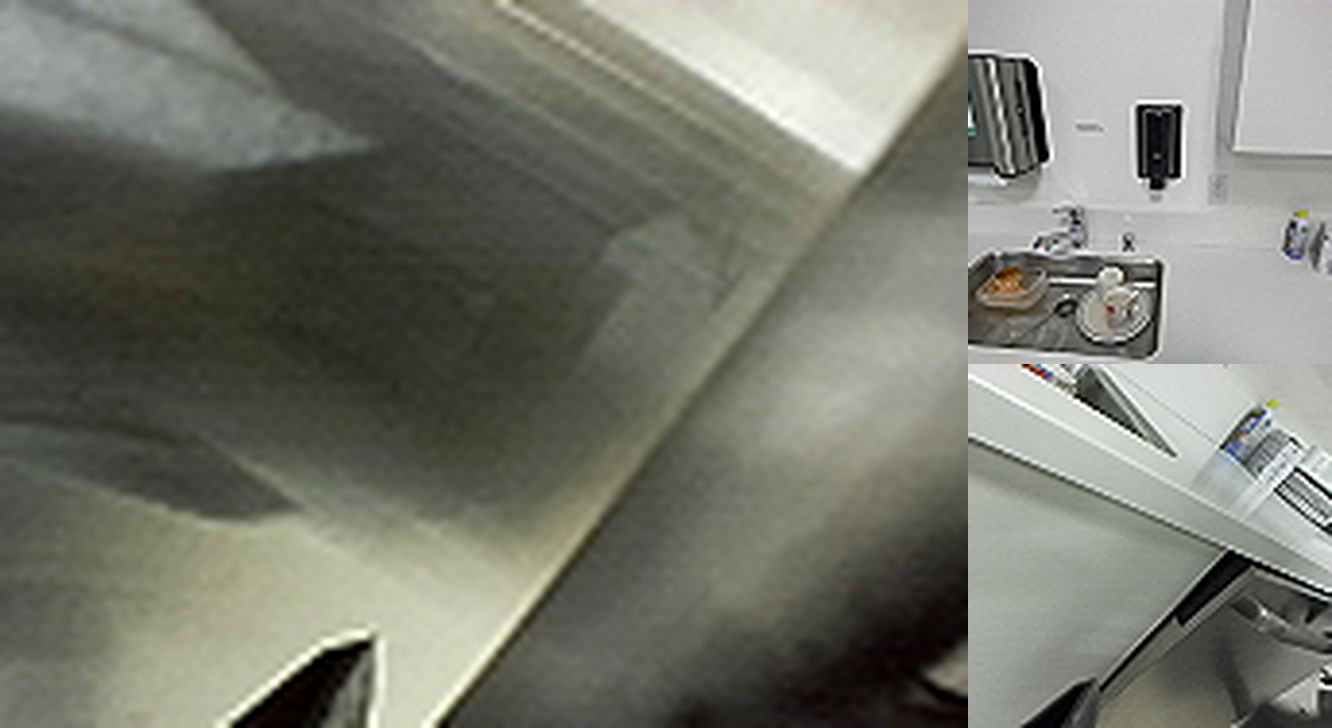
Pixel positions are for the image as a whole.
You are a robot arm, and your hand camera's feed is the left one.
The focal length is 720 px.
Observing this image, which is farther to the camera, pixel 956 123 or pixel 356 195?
pixel 356 195

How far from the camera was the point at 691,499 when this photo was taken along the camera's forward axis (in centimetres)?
10.7

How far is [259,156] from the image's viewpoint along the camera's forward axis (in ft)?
0.46

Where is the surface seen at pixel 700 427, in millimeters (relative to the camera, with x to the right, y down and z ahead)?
(34, 10, 112)

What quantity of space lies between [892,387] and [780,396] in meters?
0.02

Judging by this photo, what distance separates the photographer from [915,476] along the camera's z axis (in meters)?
0.09

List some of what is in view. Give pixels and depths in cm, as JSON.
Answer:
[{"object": "thick grey bar", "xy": [875, 427], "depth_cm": 9.2}]

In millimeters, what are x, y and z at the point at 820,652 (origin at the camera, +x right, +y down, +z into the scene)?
(47, 40, 99)

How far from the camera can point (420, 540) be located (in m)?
0.18

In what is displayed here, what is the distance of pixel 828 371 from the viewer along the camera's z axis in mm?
99

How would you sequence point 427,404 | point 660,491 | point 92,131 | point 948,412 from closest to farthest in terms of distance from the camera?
point 948,412 → point 660,491 → point 92,131 → point 427,404

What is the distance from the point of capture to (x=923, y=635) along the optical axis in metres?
0.10

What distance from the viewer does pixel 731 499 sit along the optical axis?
0.10 m

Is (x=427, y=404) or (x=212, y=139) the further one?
(x=427, y=404)

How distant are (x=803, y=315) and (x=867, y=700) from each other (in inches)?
2.20

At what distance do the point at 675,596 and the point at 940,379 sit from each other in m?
0.05

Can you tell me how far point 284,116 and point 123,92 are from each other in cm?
2.9

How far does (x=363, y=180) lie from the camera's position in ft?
0.46
